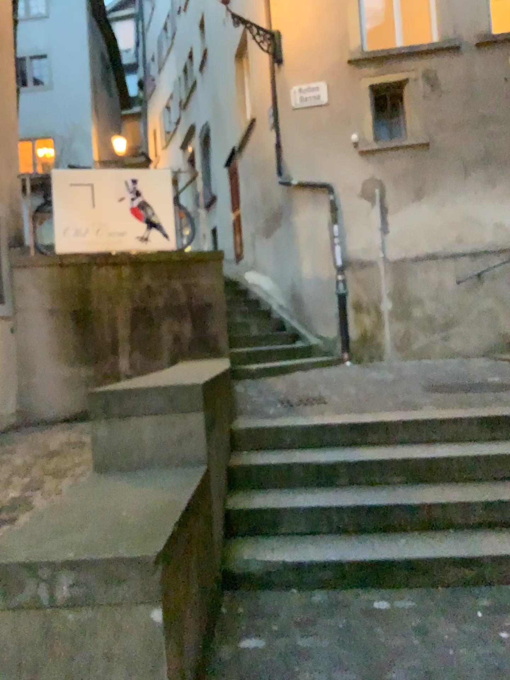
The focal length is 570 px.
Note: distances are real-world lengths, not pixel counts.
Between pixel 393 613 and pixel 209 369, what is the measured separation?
158 cm

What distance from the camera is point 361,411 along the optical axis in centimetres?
382

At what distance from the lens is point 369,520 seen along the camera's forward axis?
2902mm

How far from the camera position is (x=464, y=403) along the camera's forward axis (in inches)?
150

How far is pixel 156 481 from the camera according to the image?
84.8 inches

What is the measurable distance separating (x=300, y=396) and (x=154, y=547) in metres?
3.23

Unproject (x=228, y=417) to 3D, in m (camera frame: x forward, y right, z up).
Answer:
(3.50, -0.16, -0.52)

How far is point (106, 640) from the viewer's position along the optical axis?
1.40 meters

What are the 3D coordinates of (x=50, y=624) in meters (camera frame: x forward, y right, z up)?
(1.41, -0.50, -0.72)

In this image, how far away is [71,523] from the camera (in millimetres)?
1712

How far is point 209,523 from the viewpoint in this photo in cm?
262

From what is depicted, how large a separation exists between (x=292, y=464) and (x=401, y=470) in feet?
1.99

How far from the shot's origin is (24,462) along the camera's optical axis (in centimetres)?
388

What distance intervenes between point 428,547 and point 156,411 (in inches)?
56.5

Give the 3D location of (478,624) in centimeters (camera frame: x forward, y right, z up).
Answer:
(226, 88, -115)

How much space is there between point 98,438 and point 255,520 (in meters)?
1.01

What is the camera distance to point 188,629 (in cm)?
166

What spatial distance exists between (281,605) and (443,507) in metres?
1.00
